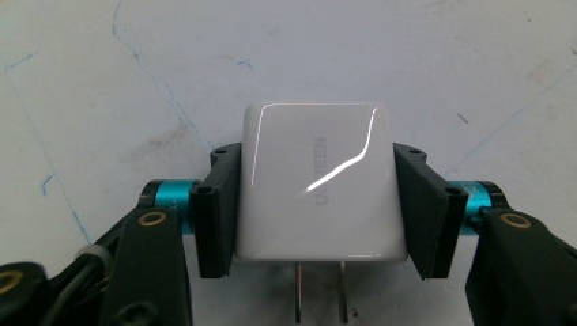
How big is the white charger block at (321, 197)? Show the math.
Real size ≈ 4.7 cm
Endpoints: (321, 103), (321, 260)
Size in the image = 260 - 103 = 157 px
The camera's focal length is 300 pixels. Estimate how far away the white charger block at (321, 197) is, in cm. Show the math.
Distance from the camera = focal length * real size / size in the image = 300 * 4.7 / 157 = 9.0 cm
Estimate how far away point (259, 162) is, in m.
0.088
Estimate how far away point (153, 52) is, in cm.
14.0
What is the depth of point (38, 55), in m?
0.142
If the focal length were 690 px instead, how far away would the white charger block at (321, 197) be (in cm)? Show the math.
Distance from the camera = focal length * real size / size in the image = 690 * 4.7 / 157 = 20.7 cm
